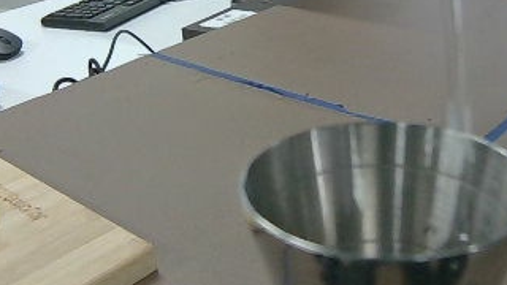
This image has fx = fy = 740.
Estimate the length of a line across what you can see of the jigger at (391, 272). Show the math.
Physical size ≈ 5.1 cm
Endpoints: (270, 272), (506, 272)
Size in pixels = 506 − 270 = 236 px
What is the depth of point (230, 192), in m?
0.520
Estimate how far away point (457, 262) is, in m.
0.146
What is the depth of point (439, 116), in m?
0.615
